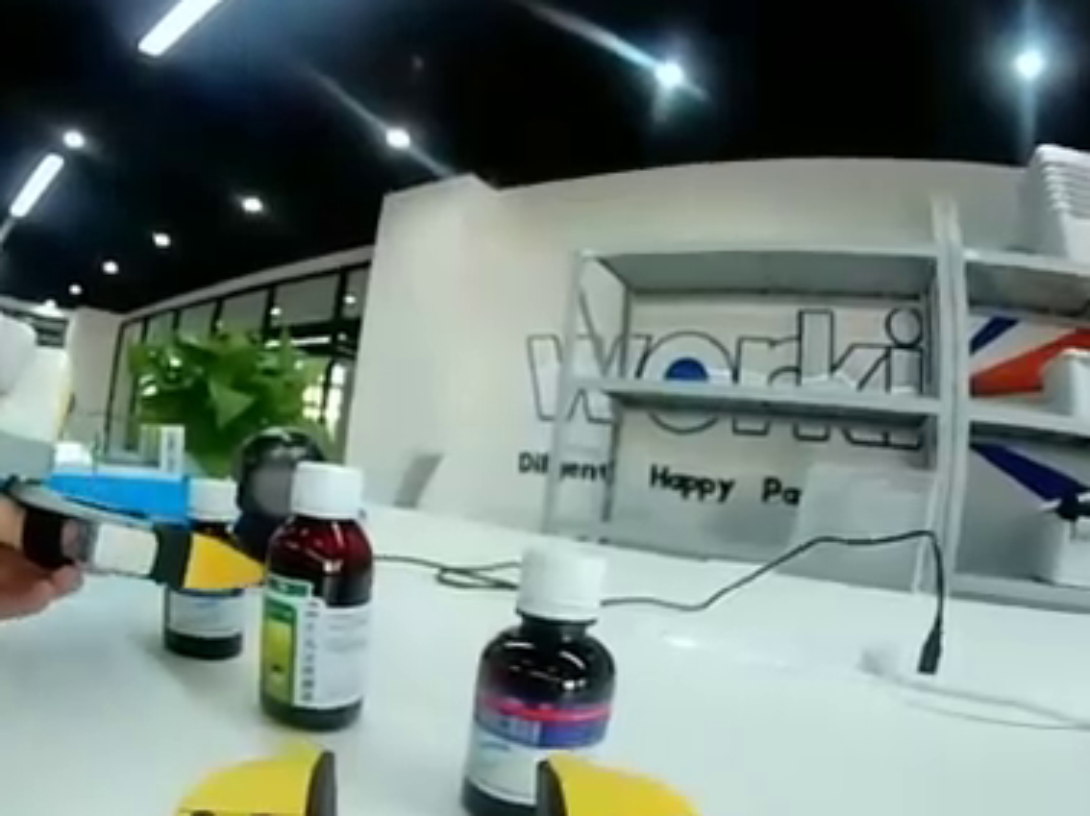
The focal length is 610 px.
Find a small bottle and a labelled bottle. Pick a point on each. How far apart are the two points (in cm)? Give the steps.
Small bottle: pixel (321, 557), depth ≈ 24.6 cm
Labelled bottle: pixel (206, 621), depth ≈ 30.7 cm
Offset across the image ≈ 9.4 cm
Depth offset = 30.7 - 24.6 = 6.1 cm
Straight-line distance = √(offset across the image² + depth offset²) = √(9.4² + 6.1²) = 11.2 cm
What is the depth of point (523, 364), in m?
3.166
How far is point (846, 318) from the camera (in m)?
2.201
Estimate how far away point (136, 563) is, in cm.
25.9
